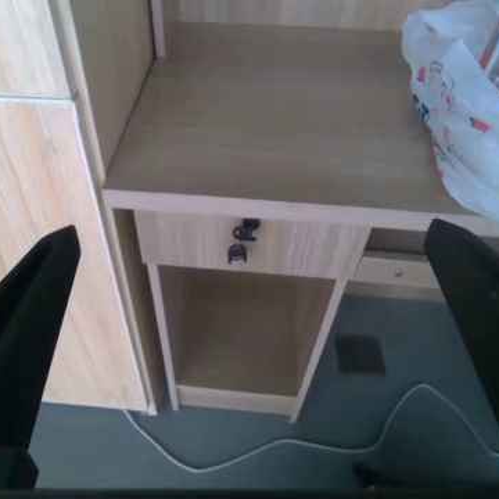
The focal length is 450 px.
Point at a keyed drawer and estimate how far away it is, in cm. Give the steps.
Position in the image: (298, 248)
Opposite edges: (138, 237), (361, 253)
Span in pixels = √((361 - 138)² + (253 - 237)²) = 224 px
True span ≈ 28.2 cm
Distance = focal length · true span / span in pixels = 450 · 28.2 / 224 = 56.7 cm
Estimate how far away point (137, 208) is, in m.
0.523
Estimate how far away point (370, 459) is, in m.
0.982
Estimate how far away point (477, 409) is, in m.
1.043
